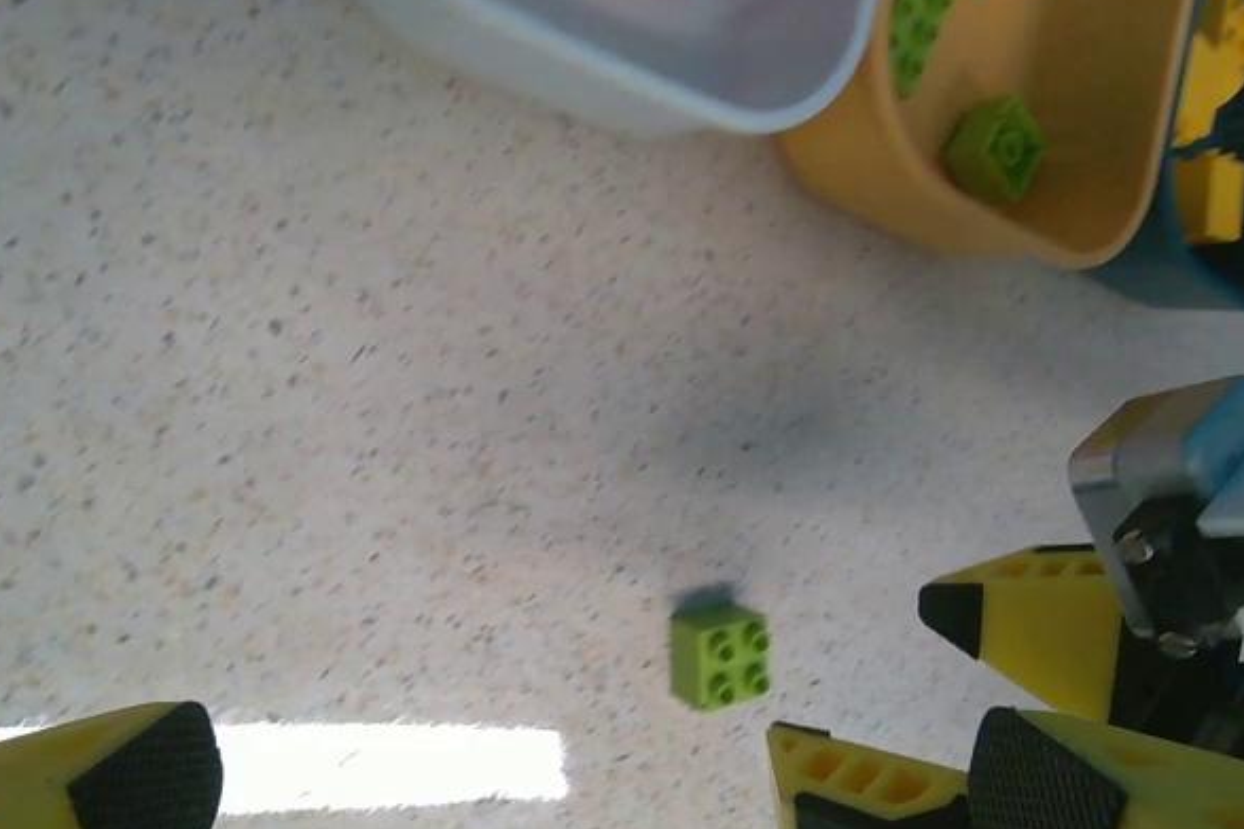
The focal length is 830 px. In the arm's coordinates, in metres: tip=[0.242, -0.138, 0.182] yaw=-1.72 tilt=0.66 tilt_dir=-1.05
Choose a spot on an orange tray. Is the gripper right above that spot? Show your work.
Orange tray: at (1079, 34)
Going straight down, the gripper lands at: (291, 523)
Gap right in the image ≈ 0.327 m
Gap up in the image ≈ 0.191 m
Image right, in the arm's axes = (cos(yaw), sin(yaw)) = (cos(-1.72), sin(-1.72)) = (-0.149, -0.989)
Image up, in the arm's axes = (-sin(yaw), cos(yaw)) = (0.989, -0.149)
Move = gap right · image right + gap up · image up = 0.327 · (-0.149, -0.989) + 0.191 · (0.989, -0.149) = (0.140, -0.352) m
Goal = tip + move = (0.242, -0.138) + (0.140, -0.352) = (0.382, -0.490) m
Length of the move = √(0.140² + (-0.352)²) = 0.379 m
Lined up (within 0.02 m)? 0.379 ≥ 0.02, so no
